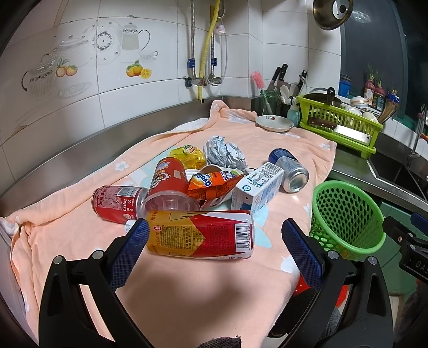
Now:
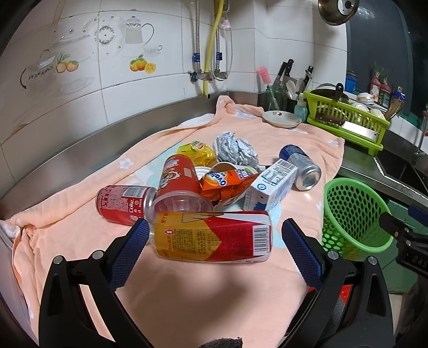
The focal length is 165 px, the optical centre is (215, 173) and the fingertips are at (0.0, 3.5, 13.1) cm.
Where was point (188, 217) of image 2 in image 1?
[175, 215]
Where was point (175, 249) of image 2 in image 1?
[163, 244]
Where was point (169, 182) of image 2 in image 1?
[159, 183]
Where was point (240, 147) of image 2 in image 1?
[228, 150]
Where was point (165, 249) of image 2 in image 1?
[154, 245]
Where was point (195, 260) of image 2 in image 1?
[181, 256]
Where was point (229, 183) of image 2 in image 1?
[213, 184]
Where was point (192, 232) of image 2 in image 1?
[178, 228]
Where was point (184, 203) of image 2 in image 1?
[173, 202]
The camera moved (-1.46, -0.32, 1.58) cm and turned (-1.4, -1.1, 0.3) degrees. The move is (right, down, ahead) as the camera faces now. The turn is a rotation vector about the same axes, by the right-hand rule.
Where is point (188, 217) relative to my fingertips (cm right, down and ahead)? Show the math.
In image 1: (175, 215)
Lens distortion: small
With the camera's turn undone = (175, 215) rotated by (1.4, 1.1, -0.3) degrees = (179, 211)
Shift in x = 179 - 188 = -9 px, too small to triangulate
Depth by eye ≈ 19.2 cm
Right of the camera ≈ -3.2 cm
Down from the camera ≈ 5.3 cm
Offset = (right, down, depth) - fingertips = (-3.2, 5.3, 19.2) - (0.0, 3.5, 13.1) = (-3.2, 1.8, 6.1) cm
Would the fingertips close on that exact spot? no
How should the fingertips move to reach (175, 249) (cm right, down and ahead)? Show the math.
In image 1: (163, 244)
Lens distortion: too large to triangulate
Depth by eye ≈ 17.5 cm
Right of the camera ≈ -4.7 cm
Down from the camera ≈ 8.9 cm
Offset = (right, down, depth) - fingertips = (-4.7, 8.9, 17.5) - (0.0, 3.5, 13.1) = (-4.7, 5.4, 4.4) cm
Would the fingertips close on that exact spot? no
